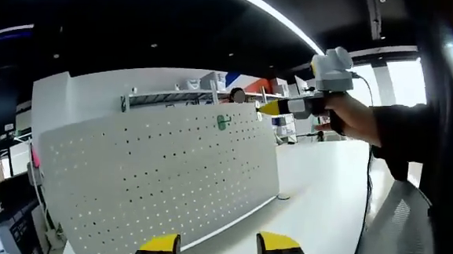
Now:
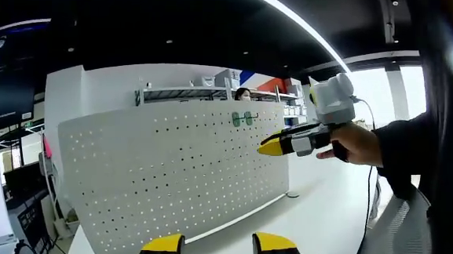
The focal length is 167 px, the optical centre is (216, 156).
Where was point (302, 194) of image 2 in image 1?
[293, 196]
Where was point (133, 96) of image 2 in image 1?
[119, 101]
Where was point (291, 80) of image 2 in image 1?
[277, 80]
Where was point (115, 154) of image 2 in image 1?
[96, 165]
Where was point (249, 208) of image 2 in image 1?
[239, 214]
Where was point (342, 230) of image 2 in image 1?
[338, 231]
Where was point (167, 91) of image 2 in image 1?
[153, 95]
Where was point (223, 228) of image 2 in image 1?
[213, 235]
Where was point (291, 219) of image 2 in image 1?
[284, 222]
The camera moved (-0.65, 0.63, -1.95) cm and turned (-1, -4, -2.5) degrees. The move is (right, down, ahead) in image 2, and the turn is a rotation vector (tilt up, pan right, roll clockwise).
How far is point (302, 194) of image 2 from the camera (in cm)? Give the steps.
Match in image 1: (293, 196)
Lens distortion: too large to triangulate
Depth by eye ≈ 59.0 cm
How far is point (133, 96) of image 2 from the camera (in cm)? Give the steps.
Match in image 1: (119, 101)
Lens distortion: too large to triangulate
Depth by eye ≈ 245.4 cm
